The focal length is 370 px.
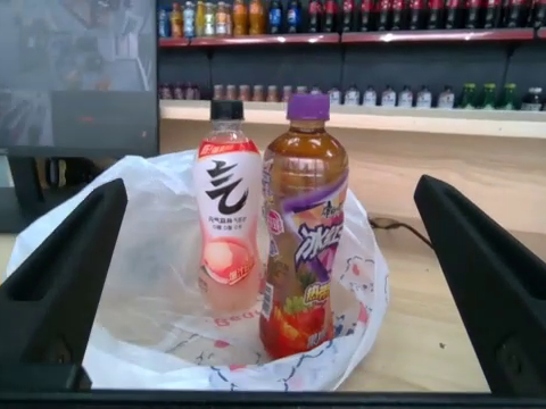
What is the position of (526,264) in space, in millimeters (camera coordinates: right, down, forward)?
(56, 13, 87)

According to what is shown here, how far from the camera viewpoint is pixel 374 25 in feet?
5.598

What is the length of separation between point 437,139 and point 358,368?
392mm

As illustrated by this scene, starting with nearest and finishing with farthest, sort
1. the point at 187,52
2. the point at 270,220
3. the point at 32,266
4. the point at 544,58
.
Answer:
the point at 32,266
the point at 270,220
the point at 544,58
the point at 187,52

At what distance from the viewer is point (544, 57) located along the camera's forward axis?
5.564 ft

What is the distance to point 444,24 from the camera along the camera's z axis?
1649 mm

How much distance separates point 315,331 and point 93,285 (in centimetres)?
24.6

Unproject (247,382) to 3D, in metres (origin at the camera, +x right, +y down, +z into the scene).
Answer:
(-0.019, 0.129, 0.268)

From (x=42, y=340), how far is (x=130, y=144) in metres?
0.550

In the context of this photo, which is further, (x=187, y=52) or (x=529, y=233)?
(x=187, y=52)

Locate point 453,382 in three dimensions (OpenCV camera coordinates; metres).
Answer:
(0.147, 0.146, 0.317)

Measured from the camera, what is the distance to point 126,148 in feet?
1.875

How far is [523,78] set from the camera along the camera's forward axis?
1756 mm

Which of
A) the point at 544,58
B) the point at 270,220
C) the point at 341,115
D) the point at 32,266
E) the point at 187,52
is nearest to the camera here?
the point at 32,266

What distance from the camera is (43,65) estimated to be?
21.38 inches

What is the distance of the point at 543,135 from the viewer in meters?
0.477

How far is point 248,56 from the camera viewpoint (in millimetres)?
1980

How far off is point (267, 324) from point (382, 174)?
383 millimetres

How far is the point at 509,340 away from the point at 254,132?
0.579 m

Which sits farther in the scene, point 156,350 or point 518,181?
point 518,181

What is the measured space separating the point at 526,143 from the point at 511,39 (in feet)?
4.227

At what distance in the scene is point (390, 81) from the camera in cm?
190.1

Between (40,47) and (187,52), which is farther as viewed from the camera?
(187,52)
